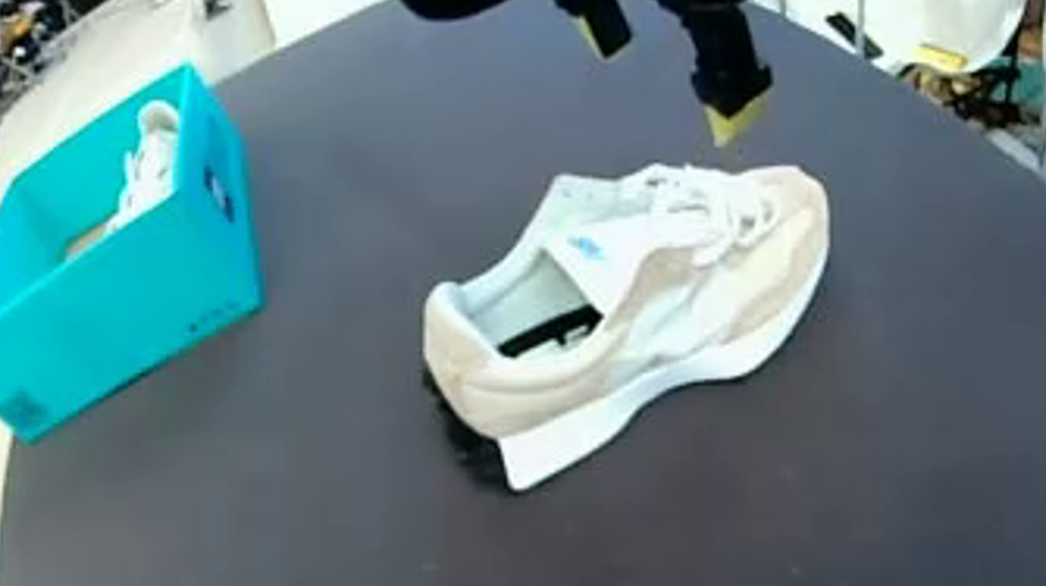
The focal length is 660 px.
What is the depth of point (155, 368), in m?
0.566
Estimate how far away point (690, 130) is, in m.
0.544
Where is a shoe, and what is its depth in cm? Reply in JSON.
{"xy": [637, 305], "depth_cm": 32.8}
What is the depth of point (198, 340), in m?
0.566
